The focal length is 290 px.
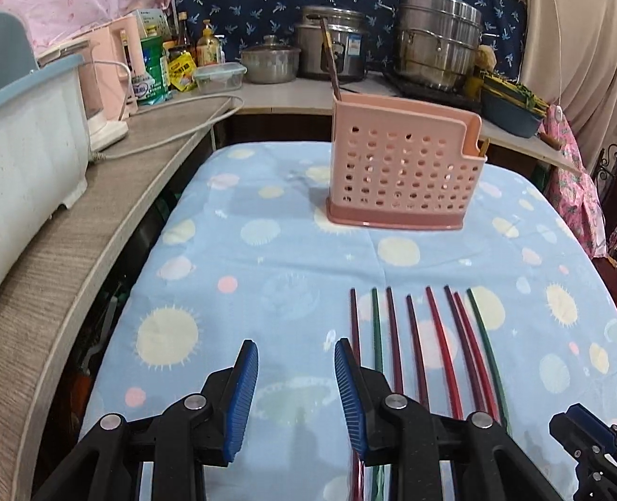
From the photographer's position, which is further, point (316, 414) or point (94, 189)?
point (94, 189)

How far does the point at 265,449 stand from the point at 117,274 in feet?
1.374

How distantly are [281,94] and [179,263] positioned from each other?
57.0 cm

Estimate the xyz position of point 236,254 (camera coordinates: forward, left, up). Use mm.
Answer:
(306, 77, -4)

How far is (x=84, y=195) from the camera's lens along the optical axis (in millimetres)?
287

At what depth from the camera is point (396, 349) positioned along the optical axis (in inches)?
9.07

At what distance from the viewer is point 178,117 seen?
473mm

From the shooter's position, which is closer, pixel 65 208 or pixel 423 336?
pixel 423 336

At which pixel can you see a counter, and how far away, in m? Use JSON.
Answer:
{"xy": [295, 99], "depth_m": 0.640}

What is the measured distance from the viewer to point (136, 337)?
0.228m

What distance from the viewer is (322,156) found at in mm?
482

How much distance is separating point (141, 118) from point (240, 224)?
0.399 m

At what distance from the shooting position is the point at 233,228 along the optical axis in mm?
339

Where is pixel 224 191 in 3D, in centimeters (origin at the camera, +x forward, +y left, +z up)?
(39.4, 11.8, 8.4)

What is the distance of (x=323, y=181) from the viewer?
420 mm

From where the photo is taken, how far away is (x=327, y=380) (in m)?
0.212

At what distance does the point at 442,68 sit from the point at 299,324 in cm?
84.5

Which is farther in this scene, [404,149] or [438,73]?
[438,73]
